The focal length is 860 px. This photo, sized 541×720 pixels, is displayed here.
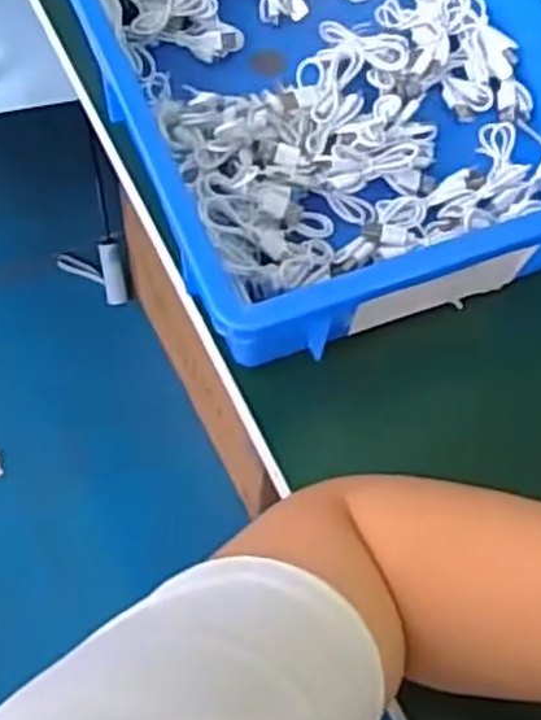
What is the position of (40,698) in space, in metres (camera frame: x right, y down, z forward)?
(-0.063, 0.092, 0.239)

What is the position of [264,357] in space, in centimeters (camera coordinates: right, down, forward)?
(-0.4, -0.2, 48.0)

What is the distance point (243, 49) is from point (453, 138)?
0.535ft

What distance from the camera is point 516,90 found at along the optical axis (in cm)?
58.4

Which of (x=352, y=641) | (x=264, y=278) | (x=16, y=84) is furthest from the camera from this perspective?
(x=16, y=84)

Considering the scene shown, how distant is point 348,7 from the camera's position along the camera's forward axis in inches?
25.25

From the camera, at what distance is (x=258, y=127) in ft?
1.74

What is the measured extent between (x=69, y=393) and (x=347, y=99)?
1056 millimetres

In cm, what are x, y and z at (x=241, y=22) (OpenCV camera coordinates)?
(-2.1, -24.7, 61.7)

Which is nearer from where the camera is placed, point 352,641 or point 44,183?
point 352,641

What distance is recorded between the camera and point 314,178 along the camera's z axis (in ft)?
1.73

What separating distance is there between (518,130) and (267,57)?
0.18 metres

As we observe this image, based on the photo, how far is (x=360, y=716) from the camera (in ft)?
0.98

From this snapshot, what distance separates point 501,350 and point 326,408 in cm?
11.6

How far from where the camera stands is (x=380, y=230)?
0.51 meters

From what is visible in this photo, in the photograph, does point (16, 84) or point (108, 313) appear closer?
point (16, 84)

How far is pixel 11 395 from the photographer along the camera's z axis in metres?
1.48

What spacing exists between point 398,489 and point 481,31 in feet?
1.18

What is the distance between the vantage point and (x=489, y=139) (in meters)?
0.57

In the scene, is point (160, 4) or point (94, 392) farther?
point (94, 392)

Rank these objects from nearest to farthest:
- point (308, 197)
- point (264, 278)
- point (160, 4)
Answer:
point (264, 278) → point (308, 197) → point (160, 4)

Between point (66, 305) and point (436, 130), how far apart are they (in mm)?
1053

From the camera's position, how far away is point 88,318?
1.52 metres
